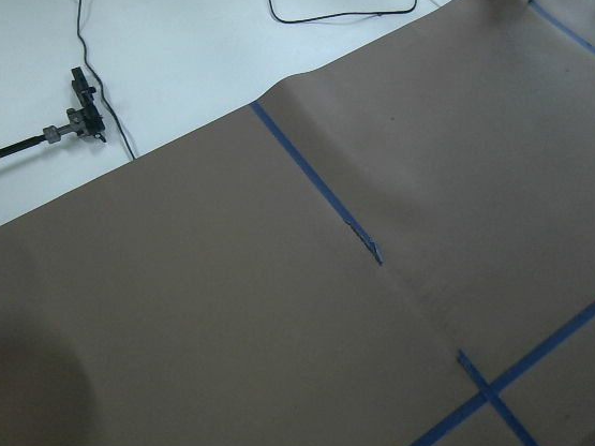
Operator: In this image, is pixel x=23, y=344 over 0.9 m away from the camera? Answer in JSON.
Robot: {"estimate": false}
